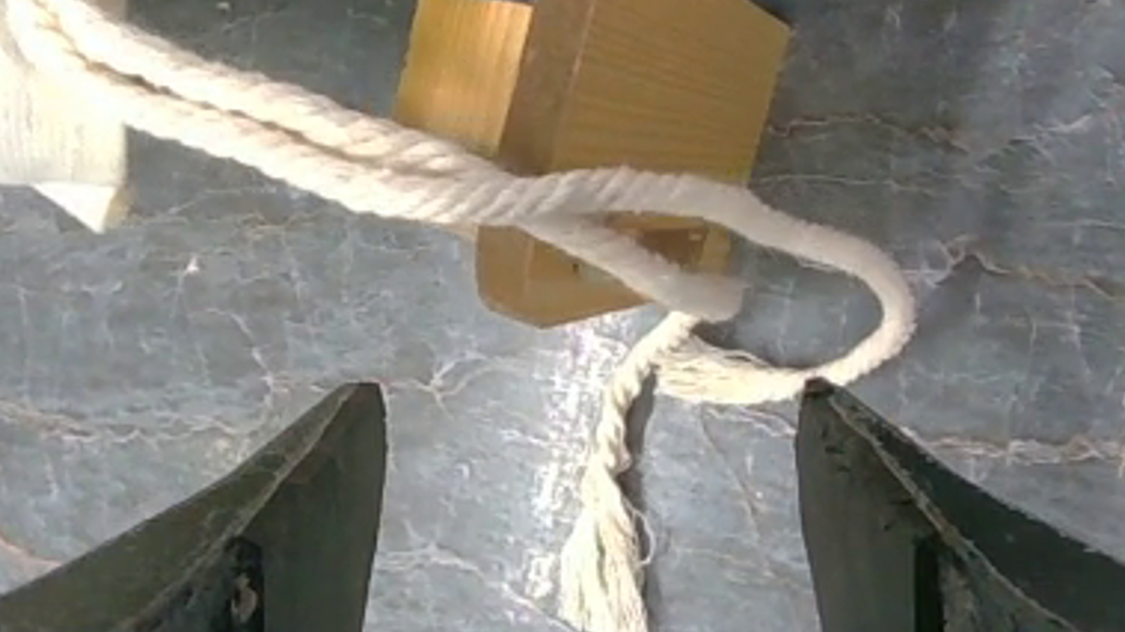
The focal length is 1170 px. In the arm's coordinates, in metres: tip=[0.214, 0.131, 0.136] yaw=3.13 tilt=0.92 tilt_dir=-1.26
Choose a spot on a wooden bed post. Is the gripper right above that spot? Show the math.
Wooden bed post: at (639, 63)
Going straight down, the gripper lands at: (802, 331)
Error right in the image ≈ -0.007 m
Error up in the image ≈ 0.050 m
Image right, in the arm's axes = (cos(yaw), sin(yaw)) = (cos(3.13), sin(3.13)) = (-1.000, 0.012)
Image up, in the arm's axes = (-sin(yaw), cos(yaw)) = (-0.012, -1.000)
Move = error right · image right + error up · image up = -0.007 · (-1.000, 0.012) + 0.050 · (-0.012, -1.000) = (0.006, -0.050) m
Target = tip + move = (0.214, 0.131) + (0.006, -0.050) = (0.220, 0.081) m
Distance to move = √(0.006² + (-0.050)²) = 0.050 m
Lined up (within 0.02 m)? 0.050 ≥ 0.02, so no
